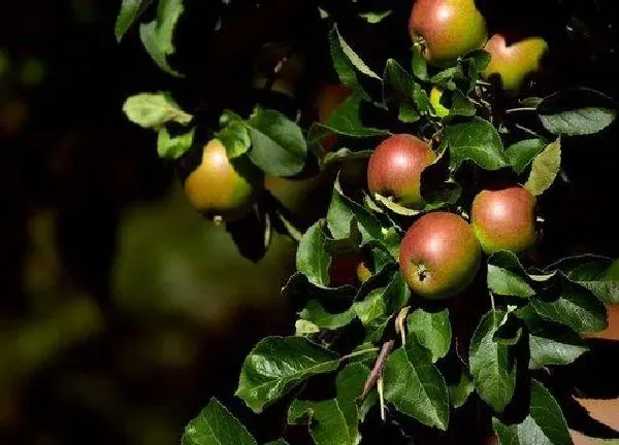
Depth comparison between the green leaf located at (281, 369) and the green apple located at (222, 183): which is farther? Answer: green apple
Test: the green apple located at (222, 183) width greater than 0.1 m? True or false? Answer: False
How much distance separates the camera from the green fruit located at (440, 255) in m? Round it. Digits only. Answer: 1.2
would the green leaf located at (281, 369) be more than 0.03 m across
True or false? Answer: True
